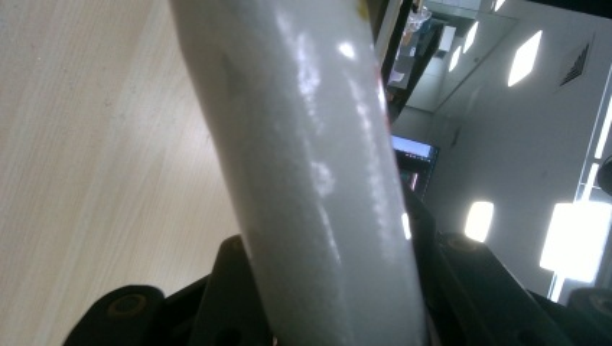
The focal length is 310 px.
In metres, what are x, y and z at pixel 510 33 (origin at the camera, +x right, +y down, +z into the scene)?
(2.456, -1.670, 3.733)

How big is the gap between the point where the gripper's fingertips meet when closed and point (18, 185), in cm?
17.1

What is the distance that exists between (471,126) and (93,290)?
4.312 meters

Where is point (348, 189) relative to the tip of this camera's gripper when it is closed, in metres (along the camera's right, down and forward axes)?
(-0.001, -0.003, -0.055)

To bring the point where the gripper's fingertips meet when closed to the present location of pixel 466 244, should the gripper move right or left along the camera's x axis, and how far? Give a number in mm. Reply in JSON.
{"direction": "right", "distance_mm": 30}

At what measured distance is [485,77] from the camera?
386.6 centimetres

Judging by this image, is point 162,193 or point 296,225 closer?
point 296,225

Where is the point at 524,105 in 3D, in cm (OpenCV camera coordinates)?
(240.3, -73.4, 341.3)

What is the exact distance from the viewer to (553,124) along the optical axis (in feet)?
9.974

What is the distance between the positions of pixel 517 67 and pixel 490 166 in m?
1.198

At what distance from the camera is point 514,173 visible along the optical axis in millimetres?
3326

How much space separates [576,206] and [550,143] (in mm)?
667

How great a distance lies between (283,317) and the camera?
6.1 centimetres

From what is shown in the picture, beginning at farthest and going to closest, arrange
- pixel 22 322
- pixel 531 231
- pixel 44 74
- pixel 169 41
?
pixel 531 231
pixel 169 41
pixel 22 322
pixel 44 74

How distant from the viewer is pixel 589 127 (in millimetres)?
2711

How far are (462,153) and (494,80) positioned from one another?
95.9 cm

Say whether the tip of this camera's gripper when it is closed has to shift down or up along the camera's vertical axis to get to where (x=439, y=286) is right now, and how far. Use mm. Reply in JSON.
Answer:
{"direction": "down", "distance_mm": 18}

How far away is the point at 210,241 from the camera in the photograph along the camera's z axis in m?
0.477

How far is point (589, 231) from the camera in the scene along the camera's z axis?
2.597 metres

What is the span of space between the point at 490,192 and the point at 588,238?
107.4 cm

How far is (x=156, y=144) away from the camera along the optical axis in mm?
273

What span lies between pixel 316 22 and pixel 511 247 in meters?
3.816

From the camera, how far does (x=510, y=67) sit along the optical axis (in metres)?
3.706

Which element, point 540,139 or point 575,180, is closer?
point 575,180

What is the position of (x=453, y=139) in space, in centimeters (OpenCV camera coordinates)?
(193.3, -43.9, 407.2)

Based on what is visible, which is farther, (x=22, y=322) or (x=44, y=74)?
(x=22, y=322)

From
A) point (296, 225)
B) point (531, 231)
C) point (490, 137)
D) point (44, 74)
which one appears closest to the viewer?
point (296, 225)
